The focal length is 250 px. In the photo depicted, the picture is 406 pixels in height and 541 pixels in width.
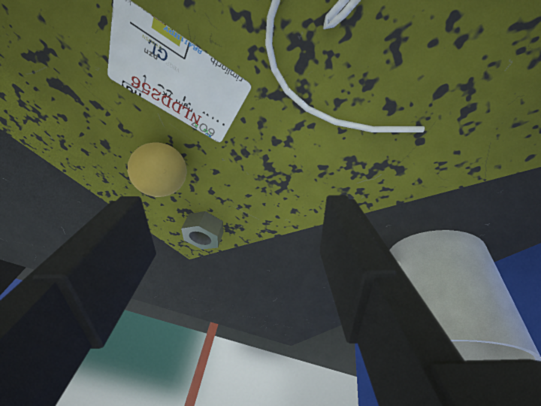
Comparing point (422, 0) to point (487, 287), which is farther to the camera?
point (487, 287)

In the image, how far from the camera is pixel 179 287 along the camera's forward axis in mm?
437

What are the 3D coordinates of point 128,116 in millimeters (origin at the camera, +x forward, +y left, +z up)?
(192, 110, 67)

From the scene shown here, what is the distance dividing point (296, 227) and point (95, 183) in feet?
0.706

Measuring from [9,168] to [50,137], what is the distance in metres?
0.097

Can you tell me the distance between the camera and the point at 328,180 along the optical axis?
0.672 feet

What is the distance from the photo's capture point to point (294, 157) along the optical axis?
0.637 feet

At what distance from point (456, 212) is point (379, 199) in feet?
0.208

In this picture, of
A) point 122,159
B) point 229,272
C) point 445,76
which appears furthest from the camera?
point 229,272

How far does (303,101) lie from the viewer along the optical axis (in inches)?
6.33

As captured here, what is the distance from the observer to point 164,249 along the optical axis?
1.128 feet

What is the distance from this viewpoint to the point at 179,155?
0.197 meters

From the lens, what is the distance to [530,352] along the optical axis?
0.165 meters

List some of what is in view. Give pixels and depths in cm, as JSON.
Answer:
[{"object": "mug", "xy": [465, 294], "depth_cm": 18.6}, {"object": "card", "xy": [173, 71], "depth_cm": 16.0}, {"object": "ball", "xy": [157, 169], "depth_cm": 17.9}, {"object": "nut", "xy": [205, 226], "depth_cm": 25.4}]

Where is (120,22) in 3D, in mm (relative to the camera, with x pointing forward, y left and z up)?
(145, 87, 104)

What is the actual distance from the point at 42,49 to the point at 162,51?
86 mm

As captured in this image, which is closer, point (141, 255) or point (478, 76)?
point (141, 255)

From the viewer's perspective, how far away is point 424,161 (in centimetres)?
17.8
